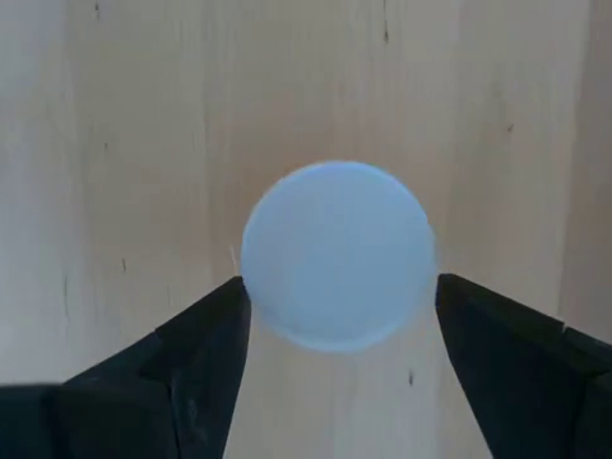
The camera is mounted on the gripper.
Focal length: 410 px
[request] Are my finger tips less than 4cm off from the white cap? Write 1 for yes and 0 for no.
[reply] 1
